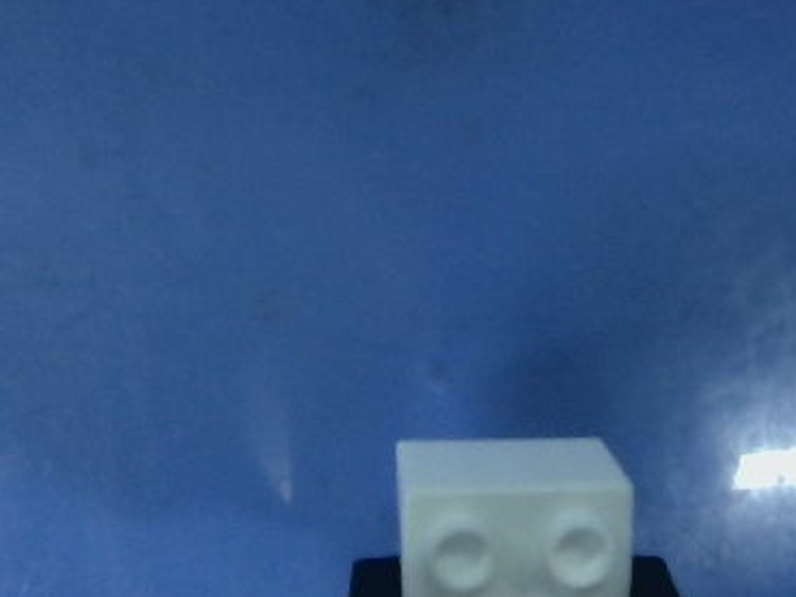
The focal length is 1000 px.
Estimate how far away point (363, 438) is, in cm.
16.5
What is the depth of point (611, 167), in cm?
16.0
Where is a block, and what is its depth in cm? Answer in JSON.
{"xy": [514, 522], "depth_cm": 13.5}
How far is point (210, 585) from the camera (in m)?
0.166
